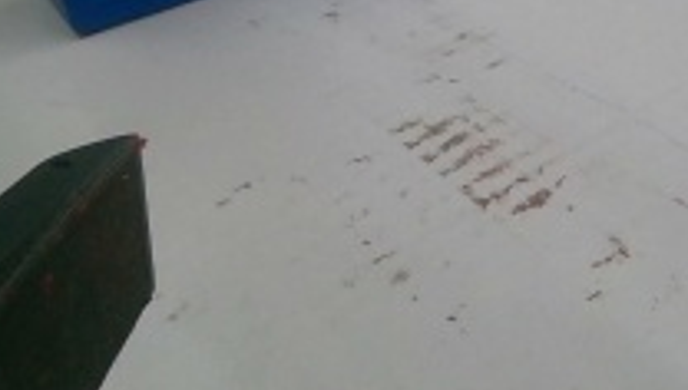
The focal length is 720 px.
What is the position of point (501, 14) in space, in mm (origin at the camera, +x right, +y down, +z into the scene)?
(80, -91, 355)

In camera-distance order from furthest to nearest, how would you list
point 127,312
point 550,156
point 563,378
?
point 550,156 → point 563,378 → point 127,312

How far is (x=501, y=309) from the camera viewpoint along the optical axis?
210mm

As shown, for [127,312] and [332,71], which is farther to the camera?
[332,71]

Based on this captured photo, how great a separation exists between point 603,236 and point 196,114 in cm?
18.1

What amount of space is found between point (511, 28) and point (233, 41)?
14.2 cm

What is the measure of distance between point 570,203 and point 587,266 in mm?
29

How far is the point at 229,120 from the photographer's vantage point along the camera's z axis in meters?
0.31

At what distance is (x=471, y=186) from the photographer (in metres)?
0.26

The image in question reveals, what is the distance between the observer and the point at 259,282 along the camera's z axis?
9.20 inches

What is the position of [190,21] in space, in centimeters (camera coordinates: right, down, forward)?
(-8.5, -9.7, 39.7)

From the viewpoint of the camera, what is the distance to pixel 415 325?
0.21 metres

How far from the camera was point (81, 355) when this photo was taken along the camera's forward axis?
8.1 cm

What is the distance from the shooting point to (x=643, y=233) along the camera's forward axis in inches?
8.88

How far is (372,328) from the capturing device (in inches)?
8.37

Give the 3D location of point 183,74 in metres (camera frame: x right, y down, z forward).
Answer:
(-0.077, -0.059, 0.351)

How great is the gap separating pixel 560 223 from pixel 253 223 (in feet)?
0.34

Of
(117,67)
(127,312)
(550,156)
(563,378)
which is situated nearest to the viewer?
(127,312)

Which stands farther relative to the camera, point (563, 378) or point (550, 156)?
point (550, 156)

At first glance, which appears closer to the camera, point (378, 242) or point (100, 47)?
point (378, 242)

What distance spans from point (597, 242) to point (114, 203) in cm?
17.4

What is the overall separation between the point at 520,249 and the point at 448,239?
2.4 cm

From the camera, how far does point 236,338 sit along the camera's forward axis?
21.7 cm
